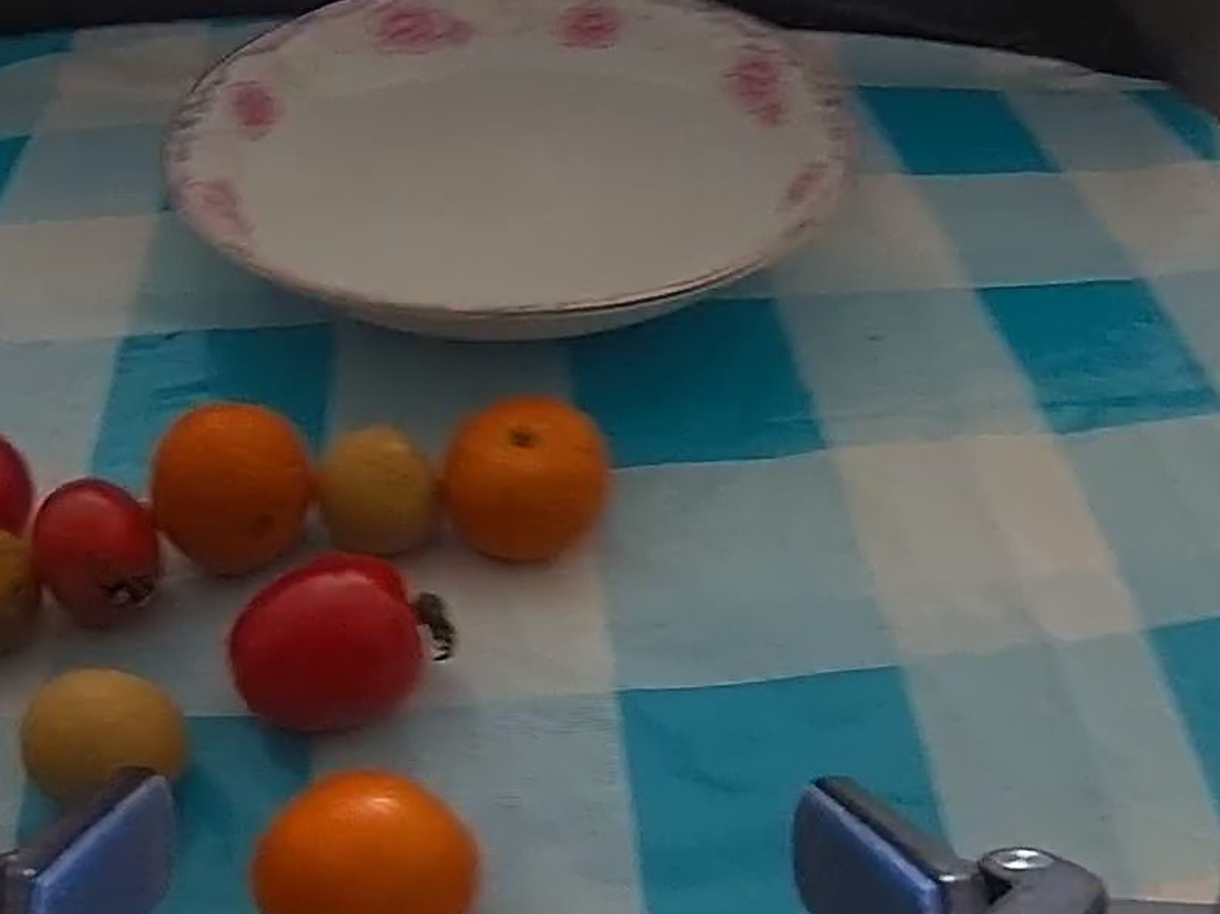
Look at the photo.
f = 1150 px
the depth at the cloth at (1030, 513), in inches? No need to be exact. Looks like 9 in.
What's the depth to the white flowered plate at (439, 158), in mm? Approximately 316 mm.
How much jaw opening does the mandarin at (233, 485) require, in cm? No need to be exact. Something like 3 cm.
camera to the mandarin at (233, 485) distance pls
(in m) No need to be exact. The camera is 0.22 m from the mandarin at (233, 485).
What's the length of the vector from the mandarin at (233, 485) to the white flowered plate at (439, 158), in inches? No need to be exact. My estimate is 6 in.
